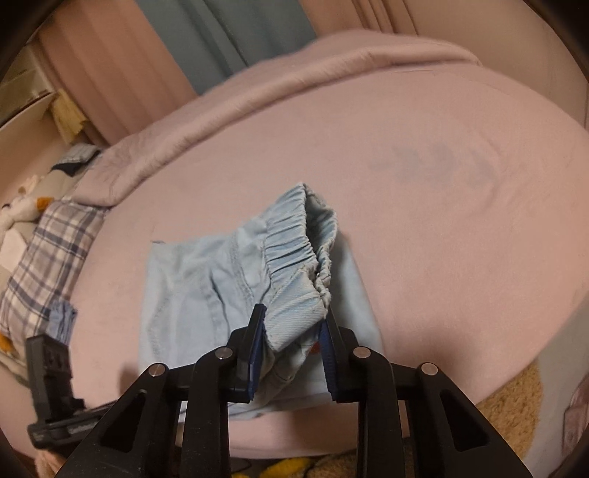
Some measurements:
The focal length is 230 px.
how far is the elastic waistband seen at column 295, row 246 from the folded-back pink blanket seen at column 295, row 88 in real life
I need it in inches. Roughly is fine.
Around 23 inches, point to point.

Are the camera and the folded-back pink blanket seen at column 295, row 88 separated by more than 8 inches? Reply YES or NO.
YES

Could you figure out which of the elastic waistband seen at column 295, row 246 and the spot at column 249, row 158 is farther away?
The spot at column 249, row 158, by depth.

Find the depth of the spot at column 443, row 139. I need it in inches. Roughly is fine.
Maybe 8 inches.

